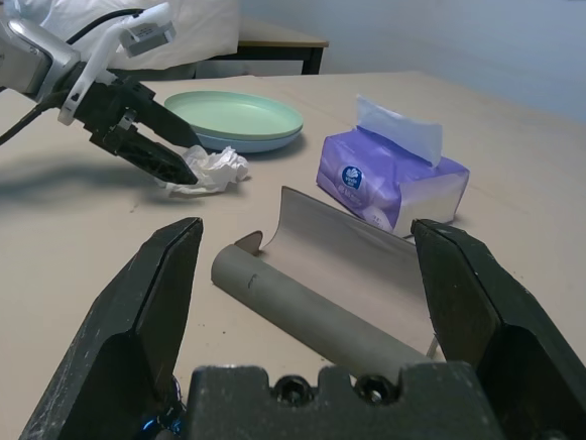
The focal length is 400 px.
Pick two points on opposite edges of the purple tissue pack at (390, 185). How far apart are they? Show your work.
True size: about 14.6 cm
Endpoints: (321, 160), (456, 209)
Size in the image = sqrt((456 - 321)^2 + (209 - 160)^2) = 144 px
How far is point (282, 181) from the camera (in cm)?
44.3
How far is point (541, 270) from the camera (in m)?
0.359
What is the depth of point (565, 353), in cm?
6.9
